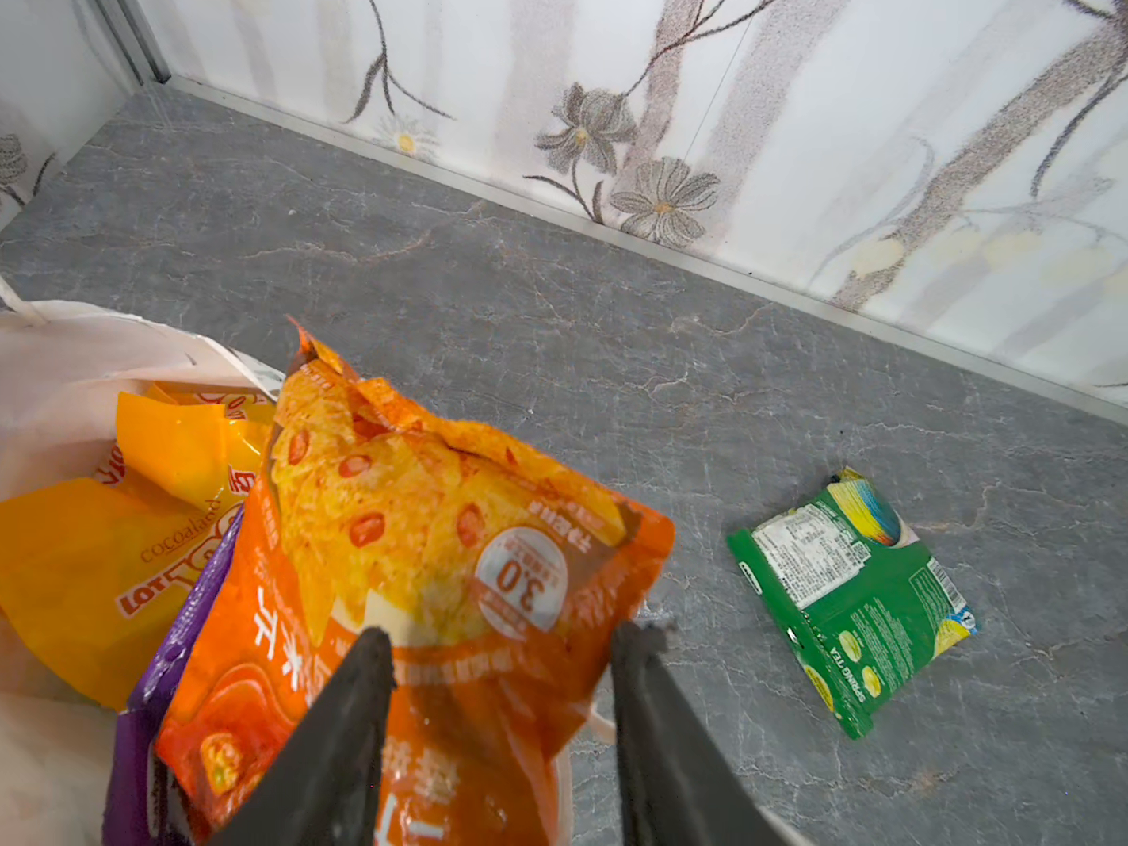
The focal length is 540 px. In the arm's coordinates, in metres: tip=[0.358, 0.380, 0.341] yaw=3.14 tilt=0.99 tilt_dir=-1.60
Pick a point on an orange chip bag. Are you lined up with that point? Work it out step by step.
Orange chip bag: pixel (431, 522)
Spot straight below the gripper: (490, 658)
Gap right in the picture: about -0.011 m
Gap up in the picture: about 0.022 m
Picture right, in the arm's axes = (cos(yaw), sin(yaw)) = (cos(3.14), sin(3.14)) = (-1.000, 0.002)
Picture up, in the arm's axes = (-sin(yaw), cos(yaw)) = (-0.002, -1.000)
Move = gap right * picture right + gap up * picture up = -0.011 * (-1.000, 0.002) + 0.022 * (-0.002, -1.000) = (0.011, -0.022) m
Target = tip + move = (0.358, 0.380) + (0.011, -0.022) = (0.369, 0.358) m
Distance to move = sqrt(0.011^2 + (-0.022)^2) = 0.025 m
Lined up (within 0.02 m)? 0.025 >= 0.02, so no
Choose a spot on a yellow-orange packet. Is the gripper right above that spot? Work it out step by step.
Yellow-orange packet: pixel (86, 553)
Spot straight below the gripper: (490, 658)
Gap right in the picture: about -0.155 m
Gap up in the picture: about 0.039 m
Picture right, in the arm's axes = (cos(yaw), sin(yaw)) = (cos(3.14), sin(3.14)) = (-1.000, 0.002)
Picture up, in the arm's axes = (-sin(yaw), cos(yaw)) = (-0.002, -1.000)
Move = gap right * picture right + gap up * picture up = -0.155 * (-1.000, 0.002) + 0.039 * (-0.002, -1.000) = (0.155, -0.039) m
Target = tip + move = (0.358, 0.380) + (0.155, -0.039) = (0.513, 0.341) m
Distance to move = sqrt(0.155^2 + (-0.039)^2) = 0.160 m
Lined up (within 0.02 m)? 0.160 >= 0.02, so no
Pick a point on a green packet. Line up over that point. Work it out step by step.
Green packet: pixel (851, 595)
Spot straight below the gripper: (490, 658)
Gap right in the picture: about 0.275 m
Gap up in the picture: about 0.045 m
Picture right, in the arm's axes = (cos(yaw), sin(yaw)) = (cos(3.14), sin(3.14)) = (-1.000, 0.002)
Picture up, in the arm's axes = (-sin(yaw), cos(yaw)) = (-0.002, -1.000)
Move = gap right * picture right + gap up * picture up = 0.275 * (-1.000, 0.002) + 0.045 * (-0.002, -1.000) = (-0.275, -0.044) m
Target = tip + move = (0.358, 0.380) + (-0.275, -0.044) = (0.083, 0.336) m
Distance to move = sqrt((-0.275)^2 + (-0.044)^2) = 0.278 m
Lined up before moving (within 0.02 m)? 0.278 >= 0.02, so no
